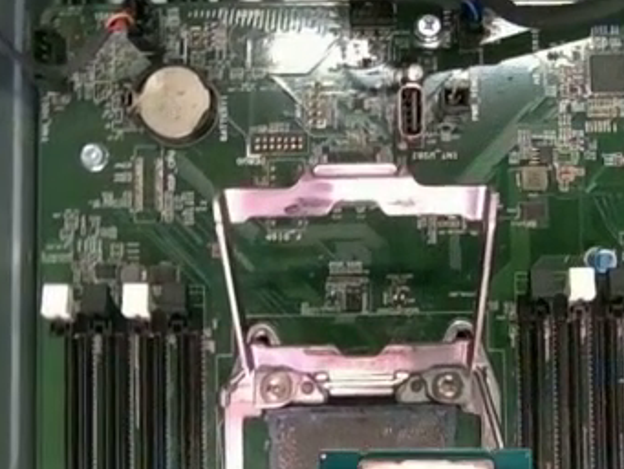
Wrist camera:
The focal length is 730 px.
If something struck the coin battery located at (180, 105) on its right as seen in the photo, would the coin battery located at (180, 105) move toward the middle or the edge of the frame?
The edge

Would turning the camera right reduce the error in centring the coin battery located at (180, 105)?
No

